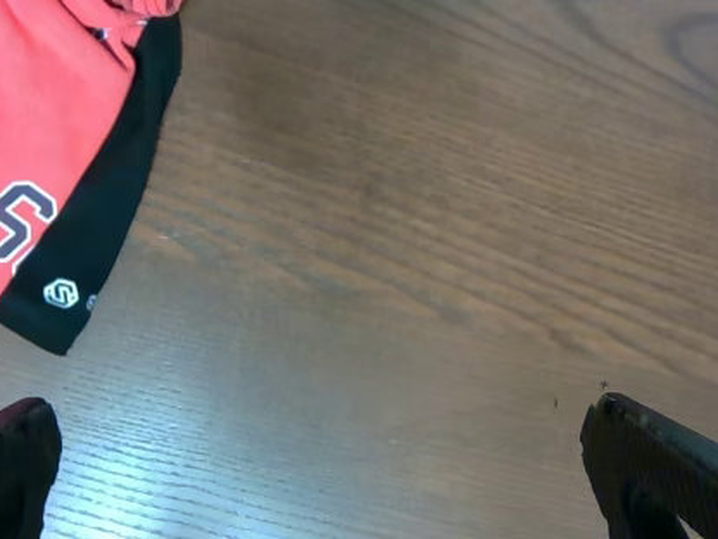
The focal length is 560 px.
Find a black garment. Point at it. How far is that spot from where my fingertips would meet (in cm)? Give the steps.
Where the fingertips would meet: pixel (318, 427), depth ≈ 9.5 cm
Black garment: pixel (49, 298), depth ≈ 32.4 cm
Forward = object depth - fingertip depth = 32.4 - 9.5 = 22.9 cm
Right of the fingertips ≈ -15.9 cm
Down from the fingertips ≈ 0.6 cm
Distance = √(forward² + right² + down²) = √(22.9² + (-15.9)² + 0.6²) = 27.9 cm
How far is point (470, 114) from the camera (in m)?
0.388
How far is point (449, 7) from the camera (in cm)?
39.2
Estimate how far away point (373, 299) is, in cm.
36.5
